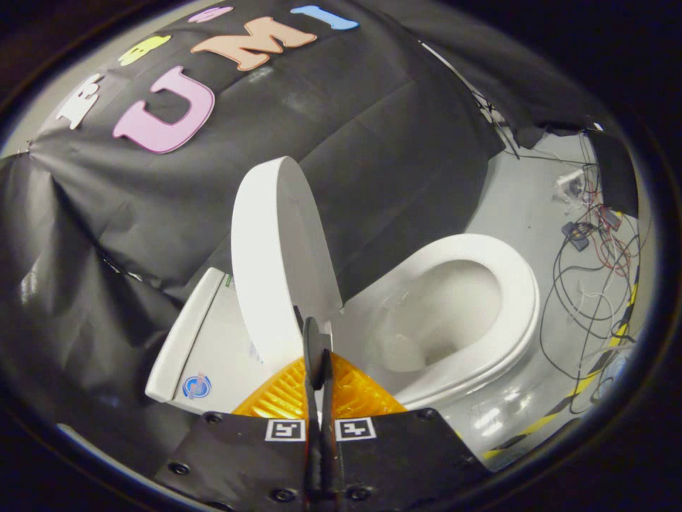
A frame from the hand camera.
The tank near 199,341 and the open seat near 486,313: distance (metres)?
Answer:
Approx. 0.463 metres.
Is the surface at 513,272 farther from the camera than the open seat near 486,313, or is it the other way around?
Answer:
The open seat near 486,313.
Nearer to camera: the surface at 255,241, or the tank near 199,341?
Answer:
The surface at 255,241.
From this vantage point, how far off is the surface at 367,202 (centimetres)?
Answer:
Approx. 66.5 centimetres.
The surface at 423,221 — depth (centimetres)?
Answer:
Approx. 74.8 centimetres.
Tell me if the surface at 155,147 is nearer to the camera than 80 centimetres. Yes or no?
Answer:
Yes.
